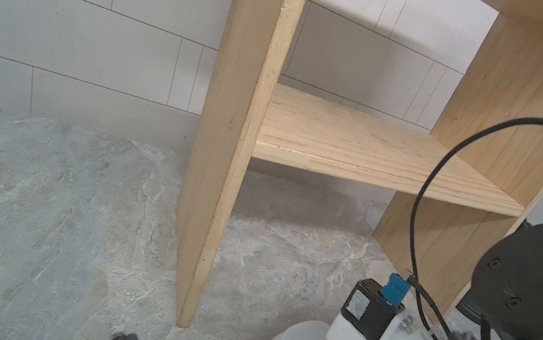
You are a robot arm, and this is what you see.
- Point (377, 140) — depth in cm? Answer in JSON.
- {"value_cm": 39.2}
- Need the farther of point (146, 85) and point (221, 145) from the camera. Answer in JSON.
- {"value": "point (146, 85)"}
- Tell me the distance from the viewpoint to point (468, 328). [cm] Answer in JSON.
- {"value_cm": 49.5}
